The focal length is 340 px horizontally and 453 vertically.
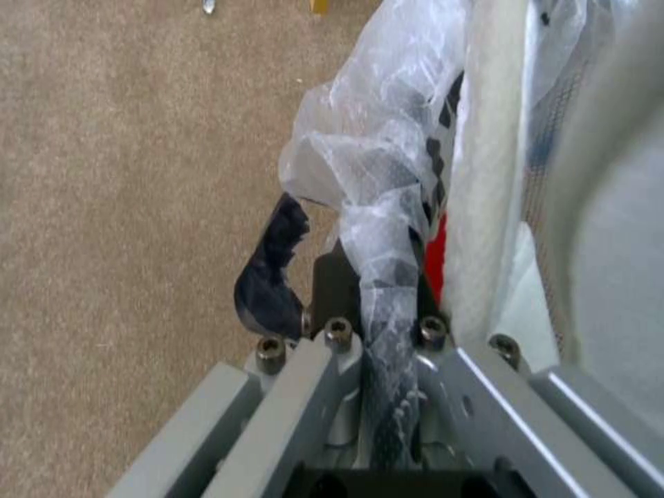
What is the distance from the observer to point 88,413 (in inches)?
13.90

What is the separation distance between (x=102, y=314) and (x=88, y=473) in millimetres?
123

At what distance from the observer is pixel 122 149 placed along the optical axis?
17.12 inches

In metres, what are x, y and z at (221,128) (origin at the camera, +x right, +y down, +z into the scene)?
(-0.152, -0.129, 0.469)

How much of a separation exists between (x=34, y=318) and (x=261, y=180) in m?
0.280

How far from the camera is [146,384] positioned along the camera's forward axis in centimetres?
36.9

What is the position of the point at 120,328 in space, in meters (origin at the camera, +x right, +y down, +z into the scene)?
(-0.238, 0.065, 0.380)

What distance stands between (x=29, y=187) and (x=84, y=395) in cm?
20.4

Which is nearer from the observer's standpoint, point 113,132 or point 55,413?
point 55,413

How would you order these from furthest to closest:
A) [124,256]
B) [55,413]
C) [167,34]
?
[167,34]
[124,256]
[55,413]

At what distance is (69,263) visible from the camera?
388 millimetres

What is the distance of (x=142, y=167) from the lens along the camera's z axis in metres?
0.434

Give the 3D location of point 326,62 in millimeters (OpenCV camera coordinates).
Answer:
(-8, -225, 534)

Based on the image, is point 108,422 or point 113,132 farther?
point 113,132

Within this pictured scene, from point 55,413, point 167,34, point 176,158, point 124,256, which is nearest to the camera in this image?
point 55,413

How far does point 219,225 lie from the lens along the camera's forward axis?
43.2cm

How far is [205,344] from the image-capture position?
15.42 inches

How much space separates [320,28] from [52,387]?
0.510m

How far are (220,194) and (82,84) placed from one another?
0.717 ft

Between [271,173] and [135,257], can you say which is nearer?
[135,257]

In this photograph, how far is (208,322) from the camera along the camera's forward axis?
1.309ft

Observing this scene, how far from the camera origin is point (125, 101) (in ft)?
1.485

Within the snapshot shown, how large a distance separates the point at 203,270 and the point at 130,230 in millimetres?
96
